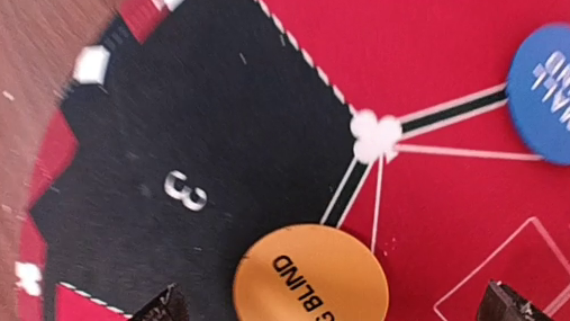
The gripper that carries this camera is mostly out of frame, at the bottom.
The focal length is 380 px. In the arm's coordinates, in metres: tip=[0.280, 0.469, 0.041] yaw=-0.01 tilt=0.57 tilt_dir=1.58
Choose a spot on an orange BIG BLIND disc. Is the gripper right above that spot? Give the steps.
Orange BIG BLIND disc: pixel (309, 285)
Where the gripper would land: (338, 293)
Offset right in the picture ≈ -0.009 m
Offset up in the picture ≈ 0.002 m
Picture right, in the arm's axes = (cos(yaw), sin(yaw)) = (cos(-0.01), sin(-0.01)) = (1.000, -0.010)
Picture up, in the arm's axes = (-sin(yaw), cos(yaw)) = (0.010, 1.000)
Move = offset right · picture right + offset up · picture up = -0.009 · (1.000, -0.010) + 0.002 · (0.010, 1.000) = (-0.009, 0.002) m
New position = tip + move = (0.280, 0.469) + (-0.009, 0.002) = (0.271, 0.471) m
Distance to move = √((-0.009)² + 0.002²) = 0.009 m
Lined up (within 0.02 m)? 0.009 < 0.02, so yes
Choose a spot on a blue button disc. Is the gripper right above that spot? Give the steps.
Blue button disc: pixel (564, 94)
Where the gripper would land: (338, 293)
Offset right in the picture ≈ 0.079 m
Offset up in the picture ≈ 0.061 m
Picture right, in the arm's axes = (cos(yaw), sin(yaw)) = (cos(-0.01), sin(-0.01)) = (1.000, -0.010)
Picture up, in the arm's axes = (-sin(yaw), cos(yaw)) = (0.010, 1.000)
Move = offset right · picture right + offset up · picture up = 0.079 · (1.000, -0.010) + 0.061 · (0.010, 1.000) = (0.080, 0.060) m
New position = tip + move = (0.280, 0.469) + (0.080, 0.060) = (0.360, 0.529) m
Distance to move = √(0.080² + 0.060²) = 0.100 m
Lined up (within 0.02 m)? 0.100 ≥ 0.02, so no
